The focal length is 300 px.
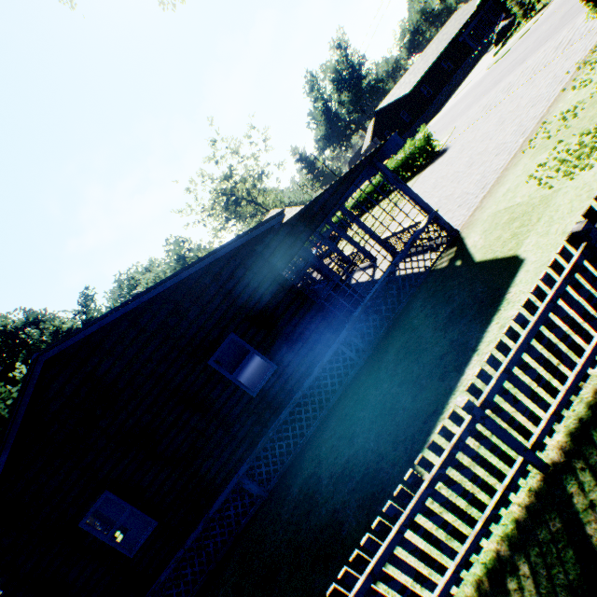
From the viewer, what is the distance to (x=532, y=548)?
2.98 meters

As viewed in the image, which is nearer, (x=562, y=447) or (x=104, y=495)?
(x=562, y=447)

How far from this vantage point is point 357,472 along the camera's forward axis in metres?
5.84

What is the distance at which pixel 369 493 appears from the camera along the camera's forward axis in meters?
5.21

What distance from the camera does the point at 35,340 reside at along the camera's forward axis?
41938 millimetres

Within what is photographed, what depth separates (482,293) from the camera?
6305 mm

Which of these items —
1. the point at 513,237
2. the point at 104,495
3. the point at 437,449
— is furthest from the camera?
the point at 104,495

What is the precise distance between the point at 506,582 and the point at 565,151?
878 centimetres

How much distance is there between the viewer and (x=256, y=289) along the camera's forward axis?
324 inches

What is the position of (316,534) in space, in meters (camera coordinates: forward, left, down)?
(5.65, -0.34, 4.46)

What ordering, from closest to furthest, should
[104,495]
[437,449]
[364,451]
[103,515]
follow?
[437,449]
[364,451]
[104,495]
[103,515]

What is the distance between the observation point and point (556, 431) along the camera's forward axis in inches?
137

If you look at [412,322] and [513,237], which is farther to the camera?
[412,322]

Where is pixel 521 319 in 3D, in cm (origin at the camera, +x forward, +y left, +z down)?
(337, -252, 24)

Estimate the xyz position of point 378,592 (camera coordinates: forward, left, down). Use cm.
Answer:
(306, -82, 302)

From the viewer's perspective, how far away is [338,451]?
22.5 feet

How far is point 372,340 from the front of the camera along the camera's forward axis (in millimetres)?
8836

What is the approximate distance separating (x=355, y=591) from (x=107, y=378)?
7170mm

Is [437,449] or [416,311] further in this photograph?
[416,311]

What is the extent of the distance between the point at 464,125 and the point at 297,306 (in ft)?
61.5

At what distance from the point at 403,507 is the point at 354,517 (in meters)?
1.09

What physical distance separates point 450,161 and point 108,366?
58.7 ft

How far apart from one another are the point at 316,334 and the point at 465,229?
5530mm
